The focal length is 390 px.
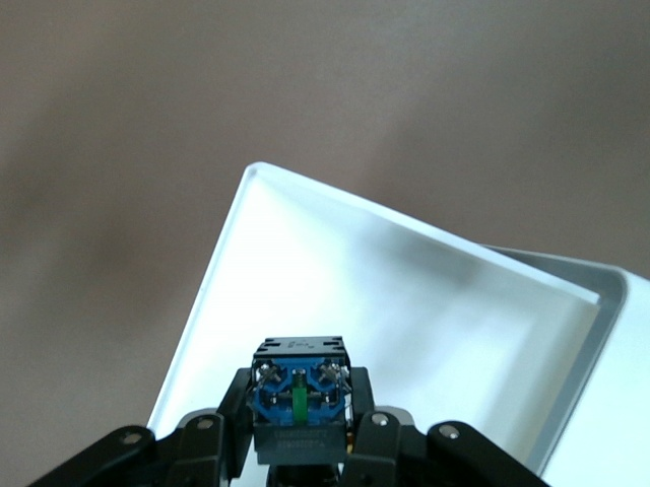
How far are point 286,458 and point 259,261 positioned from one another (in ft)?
0.425

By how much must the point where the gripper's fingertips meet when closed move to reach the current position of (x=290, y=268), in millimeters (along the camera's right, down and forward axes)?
(-12, -45, 86)

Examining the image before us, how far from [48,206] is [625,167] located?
25.99 inches

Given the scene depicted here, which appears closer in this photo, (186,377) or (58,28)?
(186,377)

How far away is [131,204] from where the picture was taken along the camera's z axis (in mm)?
452

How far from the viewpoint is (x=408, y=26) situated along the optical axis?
0.427m

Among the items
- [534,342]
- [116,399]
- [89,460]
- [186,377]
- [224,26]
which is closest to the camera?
[89,460]

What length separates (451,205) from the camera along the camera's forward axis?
44.3cm

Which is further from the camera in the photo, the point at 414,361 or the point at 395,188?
the point at 395,188

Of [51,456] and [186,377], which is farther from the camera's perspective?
[51,456]

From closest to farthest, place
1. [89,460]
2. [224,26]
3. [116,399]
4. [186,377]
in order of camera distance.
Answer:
[89,460]
[186,377]
[224,26]
[116,399]

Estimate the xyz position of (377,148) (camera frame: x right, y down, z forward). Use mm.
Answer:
(56, -108, 440)

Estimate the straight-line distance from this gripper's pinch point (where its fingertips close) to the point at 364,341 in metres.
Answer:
0.098

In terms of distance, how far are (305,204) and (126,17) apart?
0.371 m

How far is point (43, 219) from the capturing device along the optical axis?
45.7 centimetres

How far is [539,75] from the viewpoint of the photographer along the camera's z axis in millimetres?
428

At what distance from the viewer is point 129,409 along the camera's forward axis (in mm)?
477

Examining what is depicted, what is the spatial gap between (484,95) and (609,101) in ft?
0.450

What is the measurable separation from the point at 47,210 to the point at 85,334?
0.503 ft

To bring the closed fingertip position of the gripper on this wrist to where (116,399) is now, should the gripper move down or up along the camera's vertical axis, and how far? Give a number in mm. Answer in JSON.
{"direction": "down", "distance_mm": 129}

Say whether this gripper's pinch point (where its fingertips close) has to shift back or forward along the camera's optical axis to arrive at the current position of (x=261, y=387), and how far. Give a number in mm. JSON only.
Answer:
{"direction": "back", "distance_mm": 25}

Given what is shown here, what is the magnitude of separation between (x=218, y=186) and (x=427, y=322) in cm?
29.7

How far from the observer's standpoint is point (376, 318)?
252mm

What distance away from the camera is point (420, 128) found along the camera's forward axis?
1.431 feet

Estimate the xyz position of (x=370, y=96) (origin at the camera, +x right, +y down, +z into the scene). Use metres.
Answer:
(0.047, -0.164, 0.435)

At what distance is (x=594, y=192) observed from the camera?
0.437m

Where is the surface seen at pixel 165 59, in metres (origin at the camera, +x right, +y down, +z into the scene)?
(-0.182, -0.208, 0.437)
